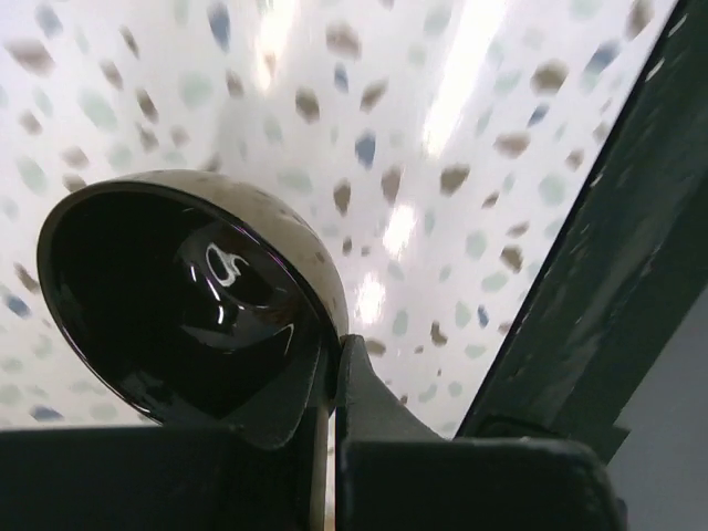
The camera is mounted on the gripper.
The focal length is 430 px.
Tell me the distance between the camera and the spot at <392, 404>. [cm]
9
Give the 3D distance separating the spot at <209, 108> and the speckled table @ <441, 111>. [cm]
13
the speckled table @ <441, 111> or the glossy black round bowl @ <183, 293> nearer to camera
glossy black round bowl
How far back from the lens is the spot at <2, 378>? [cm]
30
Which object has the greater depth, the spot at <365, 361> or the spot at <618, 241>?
spot at <618, 241>
